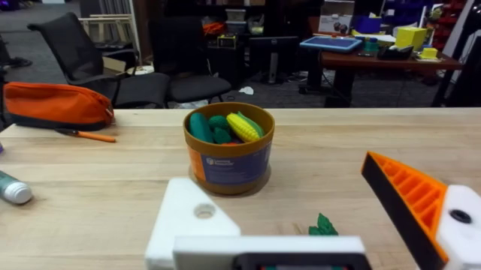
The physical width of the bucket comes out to 11.8cm.
